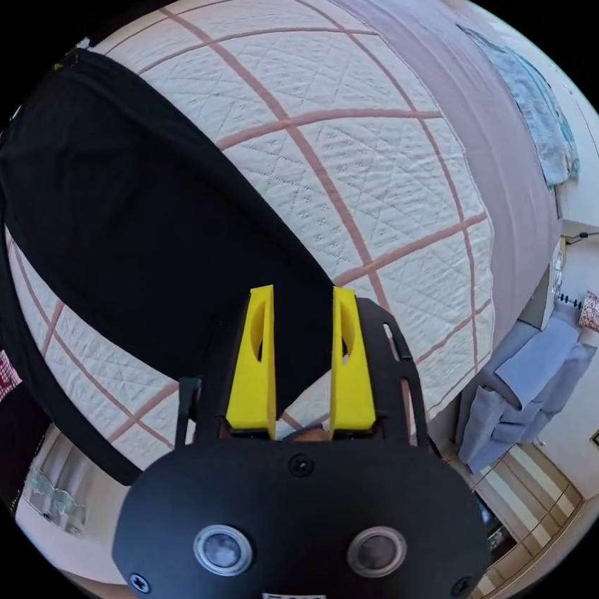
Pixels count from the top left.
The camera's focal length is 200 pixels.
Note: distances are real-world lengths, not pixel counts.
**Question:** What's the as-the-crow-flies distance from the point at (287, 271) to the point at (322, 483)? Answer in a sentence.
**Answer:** The actual distance between the point at (287, 271) and the point at (322, 483) is close to 0.164 m.

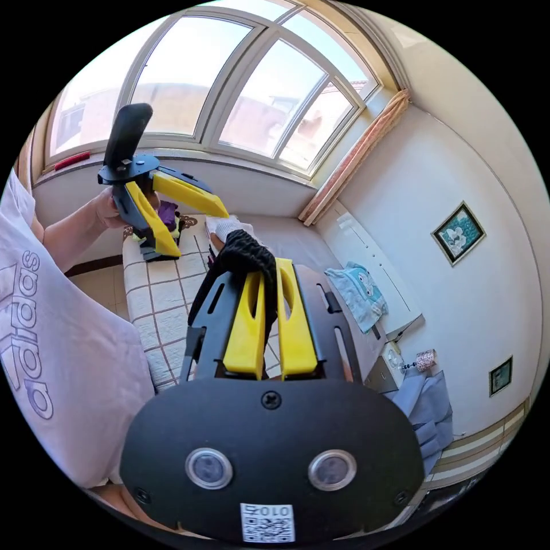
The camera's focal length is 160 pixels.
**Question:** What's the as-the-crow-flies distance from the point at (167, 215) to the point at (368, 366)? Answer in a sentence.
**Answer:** The actual distance between the point at (167, 215) and the point at (368, 366) is close to 2.068 m.

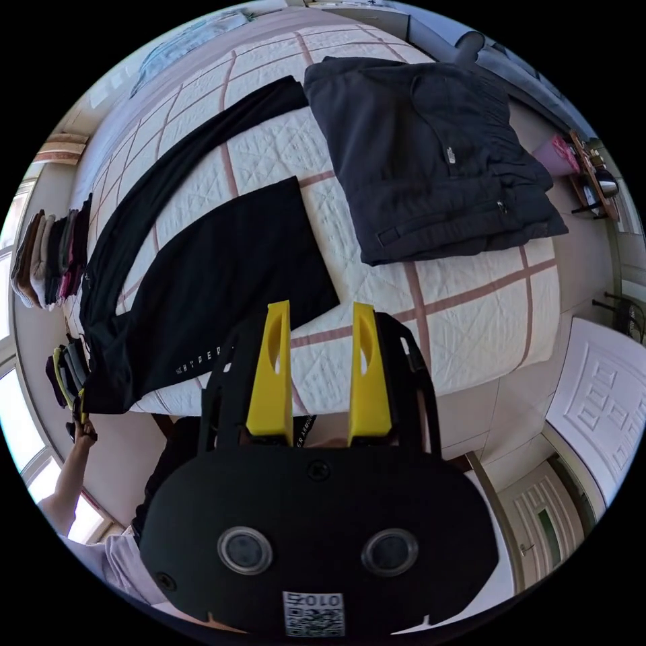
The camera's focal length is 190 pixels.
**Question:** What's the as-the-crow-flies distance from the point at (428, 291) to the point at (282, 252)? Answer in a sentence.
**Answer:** The actual distance between the point at (428, 291) and the point at (282, 252) is close to 0.181 m.

